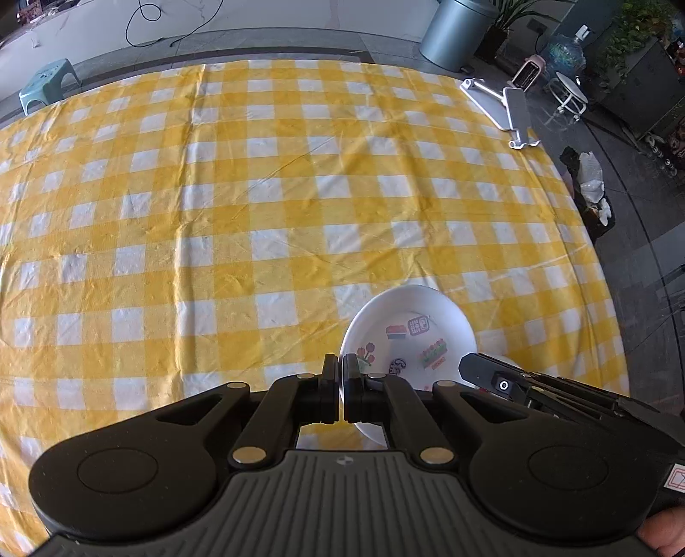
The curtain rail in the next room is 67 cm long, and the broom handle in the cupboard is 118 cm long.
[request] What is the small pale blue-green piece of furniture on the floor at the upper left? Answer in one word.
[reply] Stool
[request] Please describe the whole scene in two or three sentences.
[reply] A black gripper reaches over a table covered with a yellow and white checked cloth, with a white round dish with small colourful pictures on it between its jaws. A white and grey stand sits near the far corner of the table. Beyond the table, on a grey tiled floor, there are a small stool, a bin, some plants and a large clear blue bottle.
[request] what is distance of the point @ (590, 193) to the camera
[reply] I'd estimate 27.3 in.
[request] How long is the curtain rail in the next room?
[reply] The curtain rail in the next room is 67 cm long.
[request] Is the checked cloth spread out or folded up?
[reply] It is spread out over the table.
